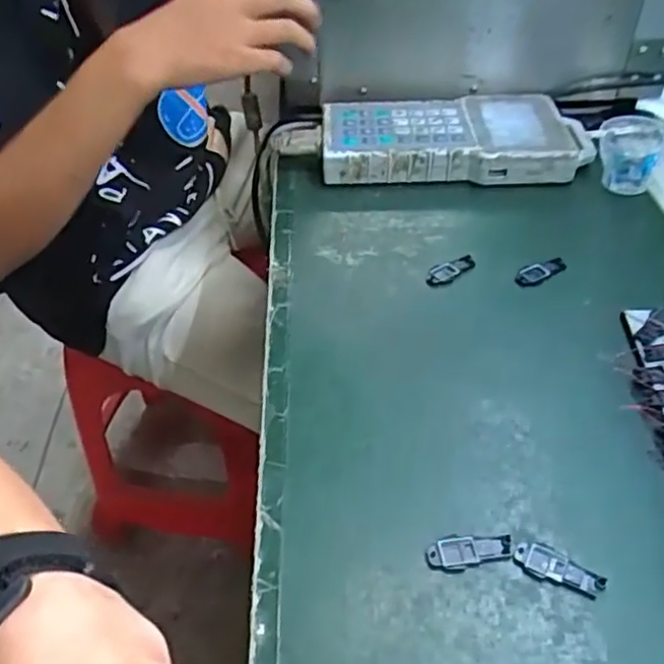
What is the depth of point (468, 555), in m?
0.317
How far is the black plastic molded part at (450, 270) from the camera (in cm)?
47.6
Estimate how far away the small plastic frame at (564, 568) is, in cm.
31.2
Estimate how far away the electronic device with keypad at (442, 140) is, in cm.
57.8
